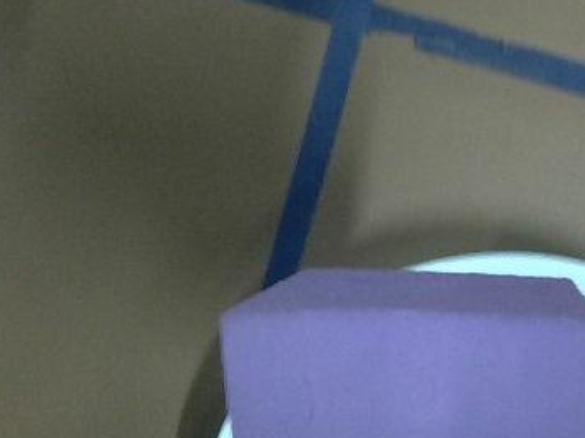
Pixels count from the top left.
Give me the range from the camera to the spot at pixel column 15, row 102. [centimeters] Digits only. 25.1
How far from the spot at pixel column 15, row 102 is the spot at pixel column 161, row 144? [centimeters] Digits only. 4.6
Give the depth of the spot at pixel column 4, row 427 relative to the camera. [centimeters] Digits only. 26.4
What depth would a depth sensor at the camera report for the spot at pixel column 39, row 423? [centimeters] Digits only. 26.3
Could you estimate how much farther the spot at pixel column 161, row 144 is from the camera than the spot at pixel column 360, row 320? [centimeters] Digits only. 13.6
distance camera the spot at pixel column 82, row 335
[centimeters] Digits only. 25.8
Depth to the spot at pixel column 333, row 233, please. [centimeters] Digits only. 24.8
